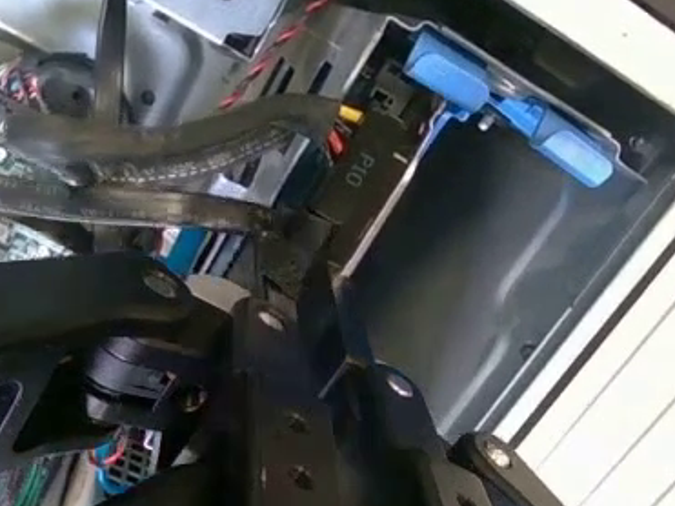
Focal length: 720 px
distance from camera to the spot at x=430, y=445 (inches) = 4
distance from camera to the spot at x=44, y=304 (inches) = 4
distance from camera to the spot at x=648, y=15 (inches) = 5
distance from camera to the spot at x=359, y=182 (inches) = 6
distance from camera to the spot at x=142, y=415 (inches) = 4
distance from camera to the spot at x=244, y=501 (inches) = 3
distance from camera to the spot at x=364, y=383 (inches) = 5
